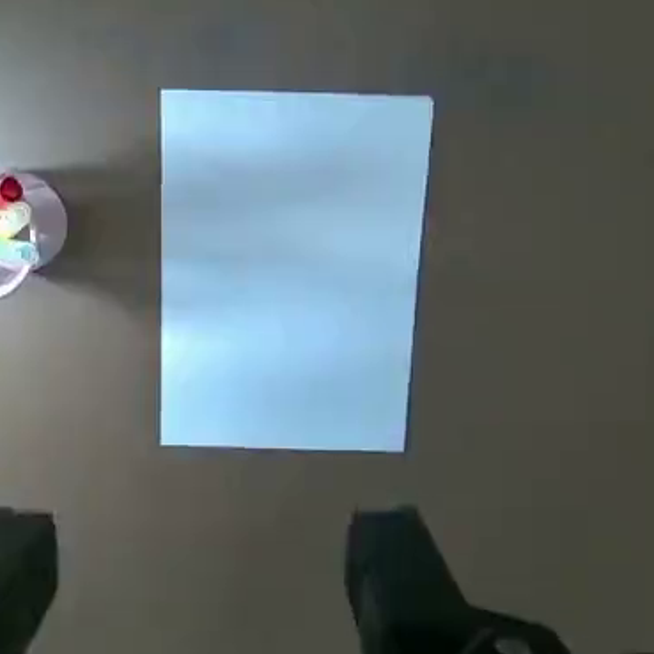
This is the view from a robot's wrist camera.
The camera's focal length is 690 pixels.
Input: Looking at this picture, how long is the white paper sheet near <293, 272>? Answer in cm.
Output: I make the white paper sheet near <293, 272> about 29.8 centimetres.
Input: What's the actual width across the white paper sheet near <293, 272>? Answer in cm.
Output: Roughly 21.0 centimetres.
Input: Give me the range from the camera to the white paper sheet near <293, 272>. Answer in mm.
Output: It's about 564 millimetres away.
